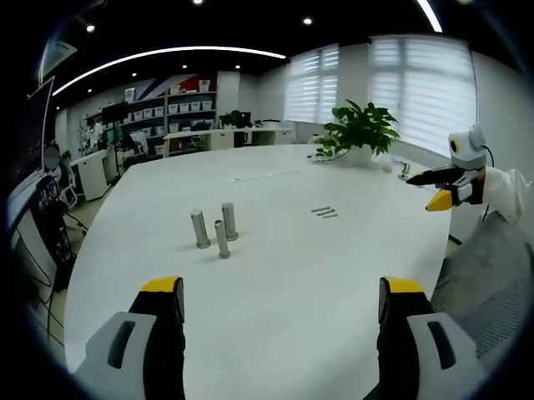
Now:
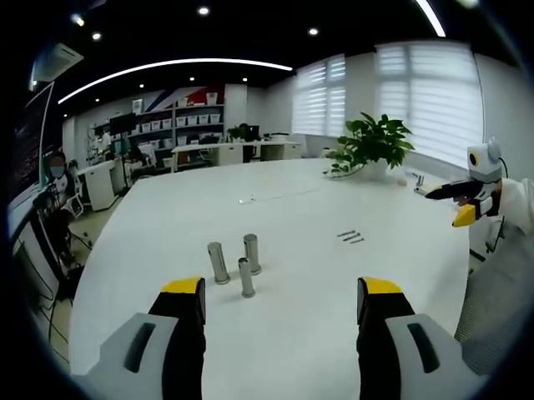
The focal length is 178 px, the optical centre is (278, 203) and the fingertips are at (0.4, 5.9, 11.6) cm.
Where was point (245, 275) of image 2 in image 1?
[221, 237]
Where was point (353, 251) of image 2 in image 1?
[326, 225]
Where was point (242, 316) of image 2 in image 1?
[219, 274]
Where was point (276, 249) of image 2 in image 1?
[254, 221]
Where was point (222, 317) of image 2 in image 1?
[201, 275]
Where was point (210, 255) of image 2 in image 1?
[193, 221]
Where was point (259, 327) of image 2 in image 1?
[232, 282]
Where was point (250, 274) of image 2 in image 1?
[226, 237]
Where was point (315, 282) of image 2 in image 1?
[287, 248]
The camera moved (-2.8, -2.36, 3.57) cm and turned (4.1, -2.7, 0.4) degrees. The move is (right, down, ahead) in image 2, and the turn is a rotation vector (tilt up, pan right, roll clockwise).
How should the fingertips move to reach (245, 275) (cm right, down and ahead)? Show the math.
Match in image 1: (221, 237)
Lens distortion: too large to triangulate
Estimated depth ~ 20.3 cm
Right of the camera ~ -4.1 cm
Down from the camera ~ 8.9 cm
Offset = (right, down, depth) - fingertips = (-4.1, 8.9, 20.3) - (0.4, 5.9, 11.6) = (-4.5, 3.0, 8.7) cm
If I closed now, would that point be between the fingertips? no
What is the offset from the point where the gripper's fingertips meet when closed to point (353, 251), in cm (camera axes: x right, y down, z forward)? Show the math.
Match in image 1: (326, 225)
Lens distortion: too large to triangulate
Estimated depth ~ 31.0 cm
Right of the camera ~ 14.2 cm
Down from the camera ~ 9.1 cm
Offset = (right, down, depth) - fingertips = (14.2, 9.1, 31.0) - (0.4, 5.9, 11.6) = (13.8, 3.2, 19.4) cm
If I closed now, would that point be between the fingertips? no
